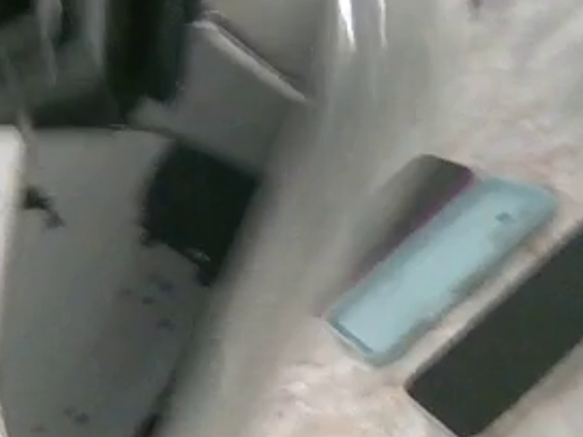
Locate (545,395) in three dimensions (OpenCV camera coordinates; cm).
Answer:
(12.2, 8.6, 40.9)

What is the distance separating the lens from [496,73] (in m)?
0.702

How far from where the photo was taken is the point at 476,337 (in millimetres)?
459

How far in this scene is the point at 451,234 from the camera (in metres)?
0.556

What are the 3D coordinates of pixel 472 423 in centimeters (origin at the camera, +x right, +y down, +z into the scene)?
(8.8, 10.1, 41.2)

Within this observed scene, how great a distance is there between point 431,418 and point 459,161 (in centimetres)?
24.2

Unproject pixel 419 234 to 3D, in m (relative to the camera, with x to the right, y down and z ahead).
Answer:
(0.084, 0.012, 0.573)

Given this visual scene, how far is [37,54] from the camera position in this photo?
114 mm

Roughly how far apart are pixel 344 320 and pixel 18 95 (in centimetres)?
44.0

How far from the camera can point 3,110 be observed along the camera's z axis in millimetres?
127

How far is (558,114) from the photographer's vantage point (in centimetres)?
60.5

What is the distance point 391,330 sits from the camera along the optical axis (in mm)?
514

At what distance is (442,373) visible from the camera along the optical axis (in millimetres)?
451

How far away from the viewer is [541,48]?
2.282 feet
